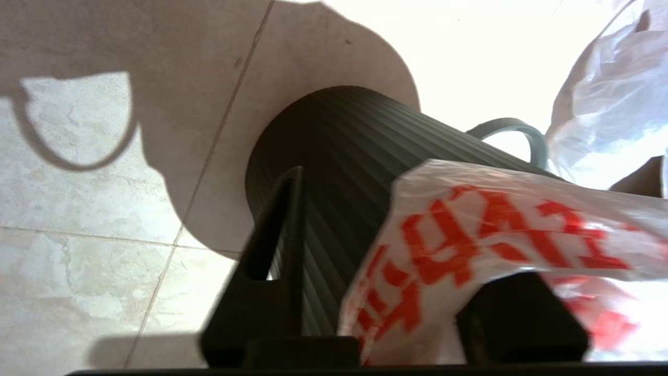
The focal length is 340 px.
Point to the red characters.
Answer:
(496,229)

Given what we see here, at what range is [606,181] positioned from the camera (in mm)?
466

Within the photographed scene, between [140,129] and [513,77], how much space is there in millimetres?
421

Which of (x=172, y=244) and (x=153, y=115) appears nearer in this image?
(x=153, y=115)

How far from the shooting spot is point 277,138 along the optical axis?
11.58 inches

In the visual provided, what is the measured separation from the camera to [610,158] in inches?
17.29

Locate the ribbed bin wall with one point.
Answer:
[338, 156]

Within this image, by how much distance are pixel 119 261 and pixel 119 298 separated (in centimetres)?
5.1

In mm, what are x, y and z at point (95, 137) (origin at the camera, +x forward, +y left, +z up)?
(264, 186, 42)

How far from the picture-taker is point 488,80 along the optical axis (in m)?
0.409

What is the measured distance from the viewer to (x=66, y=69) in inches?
9.25

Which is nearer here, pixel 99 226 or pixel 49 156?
pixel 49 156

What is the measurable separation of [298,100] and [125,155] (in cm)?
15.5

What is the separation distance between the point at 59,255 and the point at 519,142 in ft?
1.864

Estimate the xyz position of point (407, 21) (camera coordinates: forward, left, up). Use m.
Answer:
(0.323, -0.071, 0.162)

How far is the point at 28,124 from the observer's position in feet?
0.794

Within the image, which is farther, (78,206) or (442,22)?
(442,22)

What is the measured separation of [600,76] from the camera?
440 mm

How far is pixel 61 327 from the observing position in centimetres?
34.1
